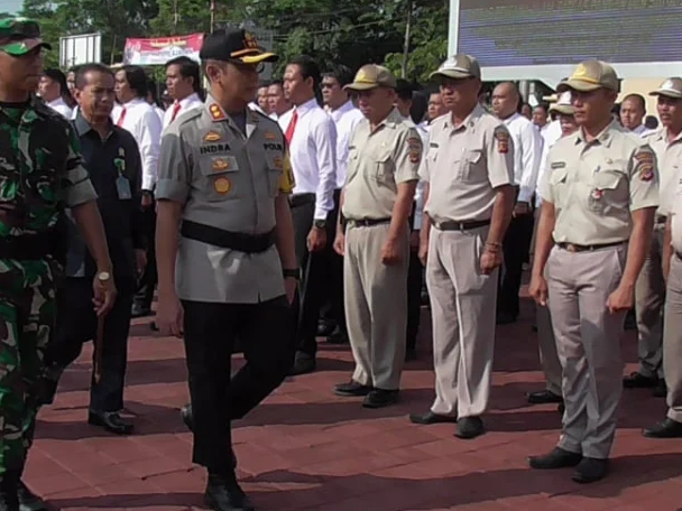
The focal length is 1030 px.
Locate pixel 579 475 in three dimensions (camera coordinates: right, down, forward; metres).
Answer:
(1.05, 0.97, 4.55)

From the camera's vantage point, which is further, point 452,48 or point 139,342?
point 452,48

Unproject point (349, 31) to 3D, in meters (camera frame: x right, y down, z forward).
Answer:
(0.28, -7.42, 33.96)

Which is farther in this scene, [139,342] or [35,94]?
[139,342]

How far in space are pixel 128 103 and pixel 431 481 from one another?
185 inches

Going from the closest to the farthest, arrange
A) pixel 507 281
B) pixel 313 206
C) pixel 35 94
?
pixel 35 94 < pixel 313 206 < pixel 507 281

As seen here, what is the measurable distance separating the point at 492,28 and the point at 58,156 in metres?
11.7

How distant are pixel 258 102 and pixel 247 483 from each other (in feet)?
14.1

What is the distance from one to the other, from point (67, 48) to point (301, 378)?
4028 centimetres

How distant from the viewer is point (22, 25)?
12.0 ft

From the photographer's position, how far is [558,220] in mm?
4776

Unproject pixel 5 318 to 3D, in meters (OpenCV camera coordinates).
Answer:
(-1.18, 0.22, 3.58)

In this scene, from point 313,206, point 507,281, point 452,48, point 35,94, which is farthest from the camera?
point 452,48

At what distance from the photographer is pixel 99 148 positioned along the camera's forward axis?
197 inches

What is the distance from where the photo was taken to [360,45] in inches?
1335

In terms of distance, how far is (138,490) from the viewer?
426 cm

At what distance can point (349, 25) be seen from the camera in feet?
112

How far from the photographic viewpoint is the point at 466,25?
14.9 meters

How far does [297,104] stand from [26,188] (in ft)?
11.2

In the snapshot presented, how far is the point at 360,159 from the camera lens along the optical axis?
588 centimetres

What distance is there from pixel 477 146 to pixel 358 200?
993 mm

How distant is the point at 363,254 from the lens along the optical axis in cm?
589
